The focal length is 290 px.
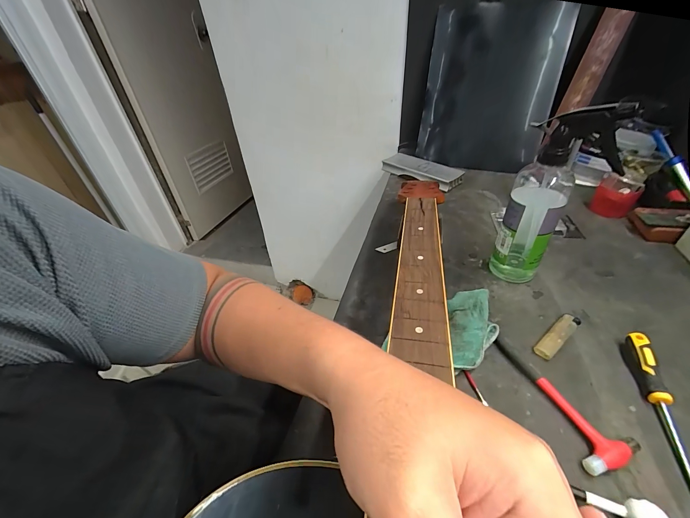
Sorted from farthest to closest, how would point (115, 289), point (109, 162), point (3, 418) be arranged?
1. point (109, 162)
2. point (115, 289)
3. point (3, 418)

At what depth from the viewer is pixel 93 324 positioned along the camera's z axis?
217mm

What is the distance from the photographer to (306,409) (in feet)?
1.023

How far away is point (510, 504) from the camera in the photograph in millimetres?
104

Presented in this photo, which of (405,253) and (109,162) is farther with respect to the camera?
(109,162)

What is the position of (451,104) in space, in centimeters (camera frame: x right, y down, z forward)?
(27.3, -39.6, 74.8)

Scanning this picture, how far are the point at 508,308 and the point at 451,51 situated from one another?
68.6cm

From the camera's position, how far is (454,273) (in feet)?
1.546

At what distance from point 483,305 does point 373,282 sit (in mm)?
162

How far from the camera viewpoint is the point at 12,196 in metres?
0.180

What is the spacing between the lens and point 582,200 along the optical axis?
0.623 meters

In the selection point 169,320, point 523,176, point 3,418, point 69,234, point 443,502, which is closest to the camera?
point 443,502

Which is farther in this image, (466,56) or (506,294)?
(466,56)

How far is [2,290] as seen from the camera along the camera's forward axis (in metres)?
0.164

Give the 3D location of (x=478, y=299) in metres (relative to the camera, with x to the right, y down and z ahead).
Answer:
(0.166, 0.050, 0.364)

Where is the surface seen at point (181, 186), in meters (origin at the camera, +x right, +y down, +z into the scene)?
(-0.870, -0.388, 1.551)

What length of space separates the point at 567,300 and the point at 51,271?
55.4 centimetres

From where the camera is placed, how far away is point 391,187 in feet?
2.339

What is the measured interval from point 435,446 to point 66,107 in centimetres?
159.5

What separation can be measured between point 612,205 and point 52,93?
1744mm

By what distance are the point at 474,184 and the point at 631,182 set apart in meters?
0.278

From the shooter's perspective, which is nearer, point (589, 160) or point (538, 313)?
point (538, 313)

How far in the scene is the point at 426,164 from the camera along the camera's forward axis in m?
0.748
